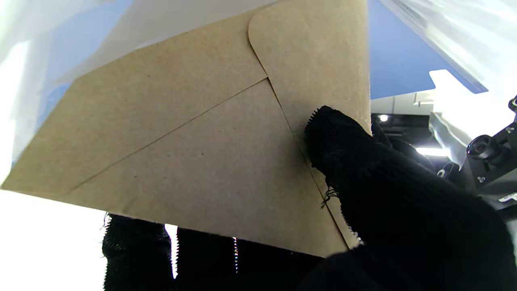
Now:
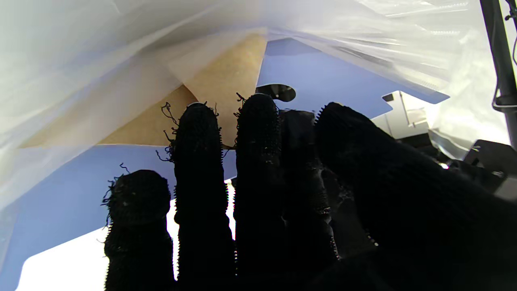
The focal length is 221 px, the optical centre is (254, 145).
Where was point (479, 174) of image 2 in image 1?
[498, 155]
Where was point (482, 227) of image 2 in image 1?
on the gripper
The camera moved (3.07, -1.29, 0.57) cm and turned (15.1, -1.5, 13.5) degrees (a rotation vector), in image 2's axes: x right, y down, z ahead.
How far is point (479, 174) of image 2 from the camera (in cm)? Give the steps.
In image 1: (498, 155)
Lens distortion: too large to triangulate
Estimated depth ≈ 13.2 cm
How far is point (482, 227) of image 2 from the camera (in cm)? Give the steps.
In image 1: it moves with the camera, so can't triangulate
Estimated depth ≈ 4.8 cm
